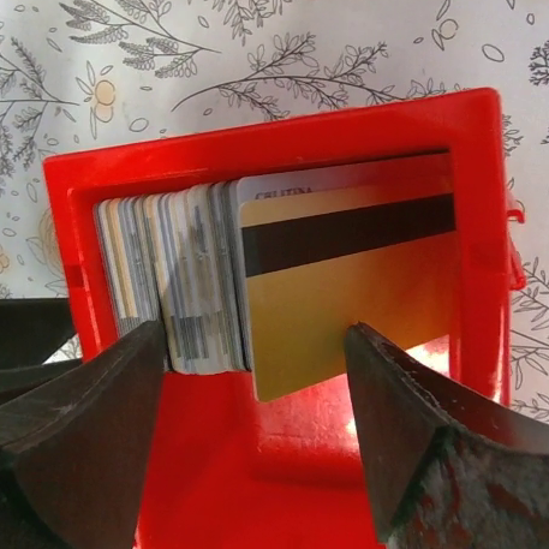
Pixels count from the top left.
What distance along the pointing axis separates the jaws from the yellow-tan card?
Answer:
about 13 millimeters
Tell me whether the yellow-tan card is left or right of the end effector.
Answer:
right
